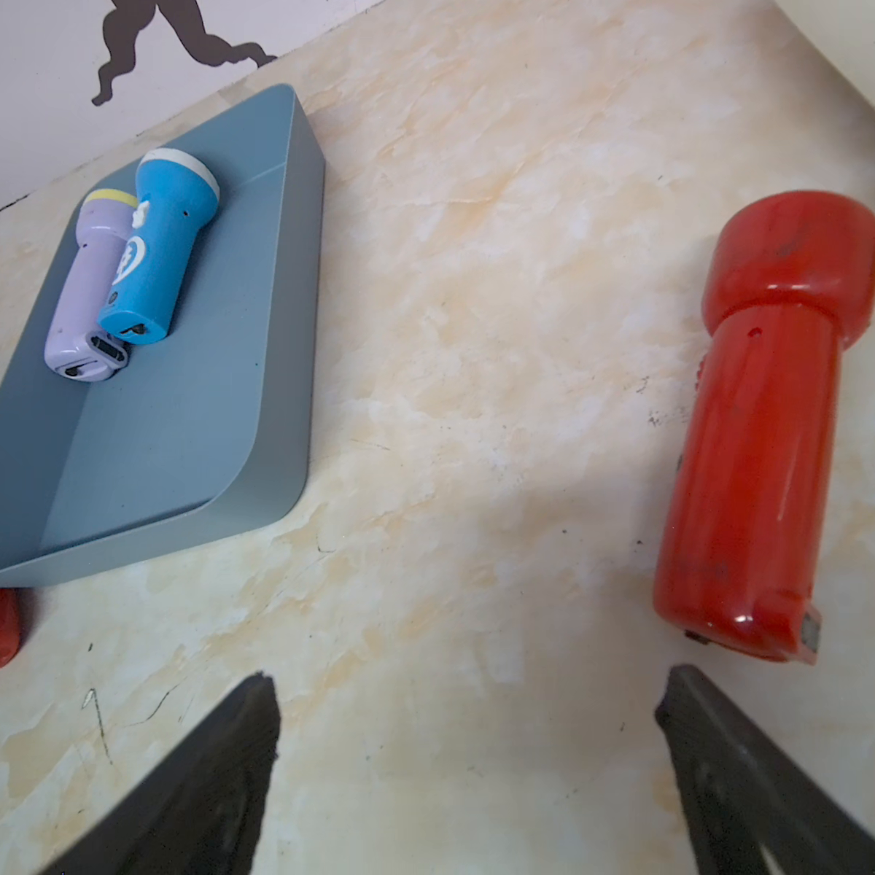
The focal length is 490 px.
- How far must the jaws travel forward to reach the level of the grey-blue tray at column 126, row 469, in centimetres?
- approx. 16.9 cm
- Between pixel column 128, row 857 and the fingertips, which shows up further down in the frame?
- pixel column 128, row 857
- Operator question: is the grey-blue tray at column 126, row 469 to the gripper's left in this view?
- yes
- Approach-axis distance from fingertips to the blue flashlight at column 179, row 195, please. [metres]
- approx. 0.277 m
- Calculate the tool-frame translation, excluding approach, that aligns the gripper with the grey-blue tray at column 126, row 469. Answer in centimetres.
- 19.4 cm left, 5.3 cm down
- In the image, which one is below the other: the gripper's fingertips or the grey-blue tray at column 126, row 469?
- the gripper's fingertips
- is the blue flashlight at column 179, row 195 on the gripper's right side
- no
